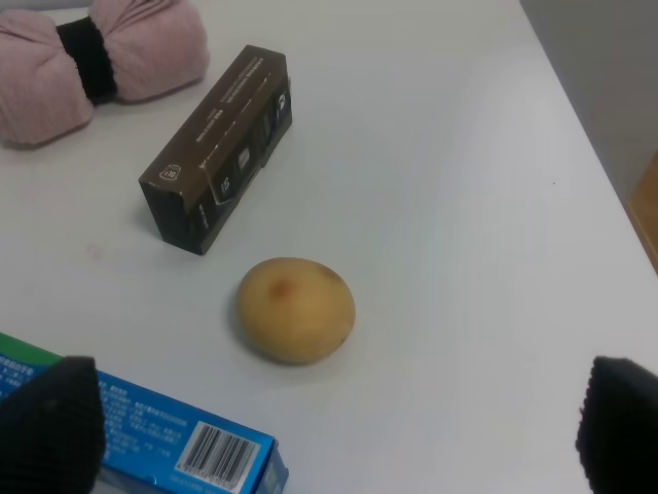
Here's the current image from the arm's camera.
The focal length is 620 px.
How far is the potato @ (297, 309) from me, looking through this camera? about 36.1 cm
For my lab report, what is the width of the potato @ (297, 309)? about 7.6 cm
